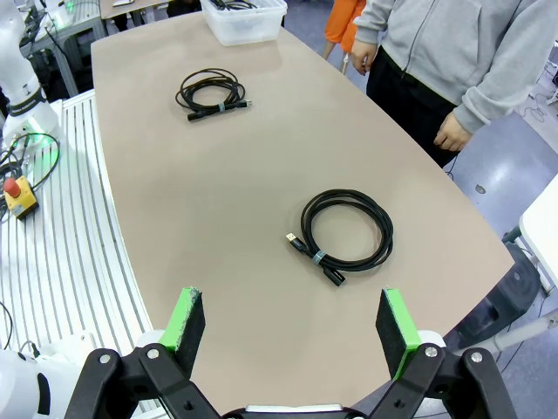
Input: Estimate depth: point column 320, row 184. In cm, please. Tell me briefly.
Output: I'd estimate 54.3 cm.
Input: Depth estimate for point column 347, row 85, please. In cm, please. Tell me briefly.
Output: About 72.0 cm.
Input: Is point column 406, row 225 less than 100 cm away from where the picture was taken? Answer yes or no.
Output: Yes.
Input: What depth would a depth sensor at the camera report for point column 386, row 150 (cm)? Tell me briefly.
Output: Depth: 60.4 cm.
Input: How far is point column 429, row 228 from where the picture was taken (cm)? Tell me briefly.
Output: The depth is 51.1 cm.
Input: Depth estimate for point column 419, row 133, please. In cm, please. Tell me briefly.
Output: Approximately 86.9 cm.
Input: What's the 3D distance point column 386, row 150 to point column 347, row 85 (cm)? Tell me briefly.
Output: Around 22.6 cm, point to point.
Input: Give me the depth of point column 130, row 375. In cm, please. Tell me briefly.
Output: 8.4 cm, roughly.
